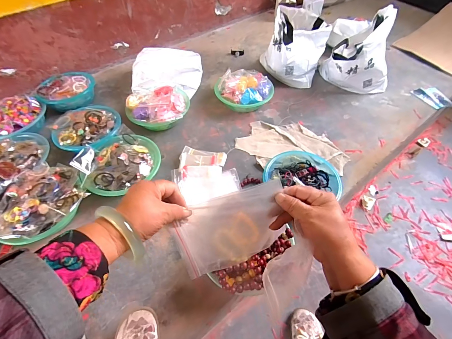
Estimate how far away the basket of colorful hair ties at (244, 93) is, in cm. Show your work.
Opposite edges: (213, 89), (274, 89)
Real span: about 25.2 cm
Span in the image = 274 - 213 = 61 px
Focal length: about 250 px
Distance = focal length * real span / span in the image = 250 * 25.2 / 61 = 103.3 cm
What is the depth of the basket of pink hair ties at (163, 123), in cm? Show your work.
Opposite edges: (126, 116), (190, 100)
Real span: about 25.6 cm
Span in the image = sqrt((190 - 126)^2 + (116 - 100)^2) = 66 px
Distance = focal length * real span / span in the image = 250 * 25.6 / 66 = 97.0 cm
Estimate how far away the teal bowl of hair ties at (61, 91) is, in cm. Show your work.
Opposite edges: (35, 97), (95, 81)
Real span: about 26.2 cm
Span in the image = sqrt((95 - 35)^2 + (97 - 81)^2) = 62 px
Distance = focal length * real span / span in the image = 250 * 26.2 / 62 = 105.6 cm
